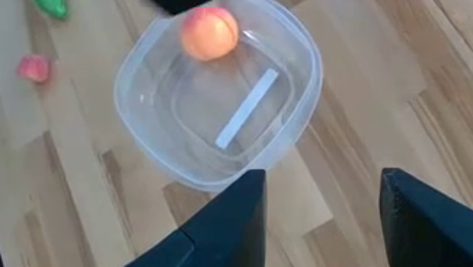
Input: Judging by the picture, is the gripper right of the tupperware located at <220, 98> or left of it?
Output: right
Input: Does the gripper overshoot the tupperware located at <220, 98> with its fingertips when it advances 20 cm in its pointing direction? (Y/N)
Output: N
